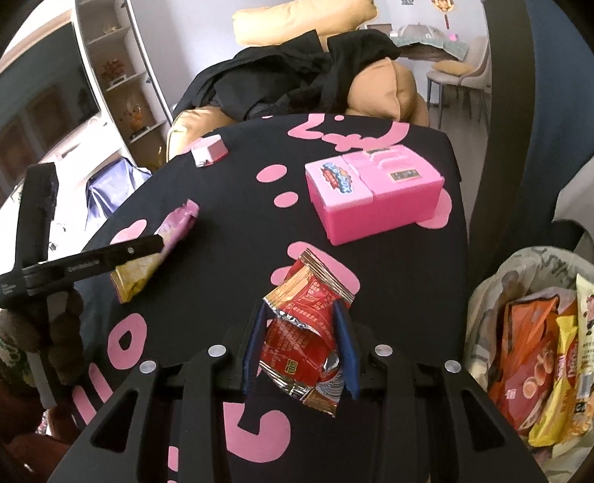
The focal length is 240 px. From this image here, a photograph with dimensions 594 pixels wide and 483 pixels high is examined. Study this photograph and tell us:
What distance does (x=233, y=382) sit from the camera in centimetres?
6.3

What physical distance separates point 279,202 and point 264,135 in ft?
0.75

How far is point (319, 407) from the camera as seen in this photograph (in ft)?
0.33

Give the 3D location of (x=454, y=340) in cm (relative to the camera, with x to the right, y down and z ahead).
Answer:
(10.4, 6.5, 12.1)

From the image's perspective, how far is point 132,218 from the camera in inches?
12.36

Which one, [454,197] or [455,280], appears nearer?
[455,280]

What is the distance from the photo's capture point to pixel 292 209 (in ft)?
0.80

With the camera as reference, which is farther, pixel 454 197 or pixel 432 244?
pixel 454 197

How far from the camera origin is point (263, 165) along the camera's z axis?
329 millimetres

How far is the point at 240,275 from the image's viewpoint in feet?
0.64

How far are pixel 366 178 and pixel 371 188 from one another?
12mm

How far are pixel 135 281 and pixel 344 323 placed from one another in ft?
0.65

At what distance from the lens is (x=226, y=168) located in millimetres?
349

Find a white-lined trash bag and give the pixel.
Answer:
(500,281)

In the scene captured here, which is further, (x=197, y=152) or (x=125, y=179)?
(x=125, y=179)

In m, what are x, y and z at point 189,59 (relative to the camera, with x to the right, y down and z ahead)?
(-1.017, -1.736, 1.558)

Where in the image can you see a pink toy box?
[370, 193]

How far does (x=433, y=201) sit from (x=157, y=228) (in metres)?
0.32

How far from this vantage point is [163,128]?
1.54m

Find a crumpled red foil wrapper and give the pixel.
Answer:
(306, 334)
